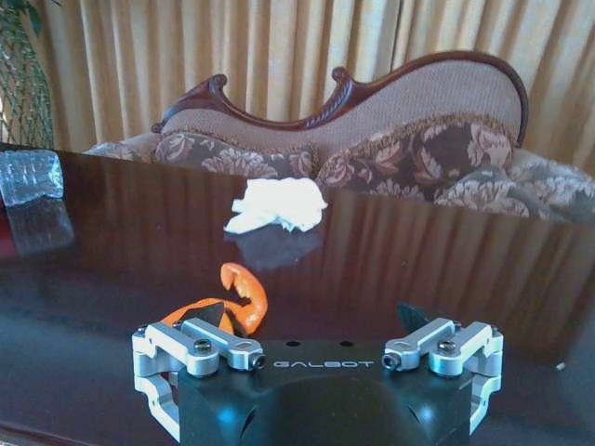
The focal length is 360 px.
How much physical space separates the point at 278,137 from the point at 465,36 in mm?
1150

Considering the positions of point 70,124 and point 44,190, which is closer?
point 44,190

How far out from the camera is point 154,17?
2131mm

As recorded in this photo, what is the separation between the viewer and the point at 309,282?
330mm

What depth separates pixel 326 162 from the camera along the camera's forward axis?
1.50 metres

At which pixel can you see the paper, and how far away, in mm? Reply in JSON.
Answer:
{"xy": [277, 205], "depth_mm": 405}

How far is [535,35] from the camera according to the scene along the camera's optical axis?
6.025ft

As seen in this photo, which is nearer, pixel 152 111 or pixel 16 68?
pixel 16 68

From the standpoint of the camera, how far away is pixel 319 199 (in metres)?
0.43

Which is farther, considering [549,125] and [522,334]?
[549,125]

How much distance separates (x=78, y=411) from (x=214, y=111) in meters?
1.67

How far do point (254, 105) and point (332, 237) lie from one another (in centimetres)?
199.6

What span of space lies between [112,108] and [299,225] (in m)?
2.42

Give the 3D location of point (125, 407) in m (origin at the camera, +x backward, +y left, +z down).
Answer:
(-0.205, 0.095, 0.103)

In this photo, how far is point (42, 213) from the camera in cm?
40.4

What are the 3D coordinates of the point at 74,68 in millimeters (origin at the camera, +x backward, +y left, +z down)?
(-2308, 1396, -1010)

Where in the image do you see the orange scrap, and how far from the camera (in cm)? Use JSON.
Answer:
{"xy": [255, 299], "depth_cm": 28.0}

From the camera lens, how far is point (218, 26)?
208.8cm

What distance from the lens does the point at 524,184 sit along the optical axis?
1.19 metres
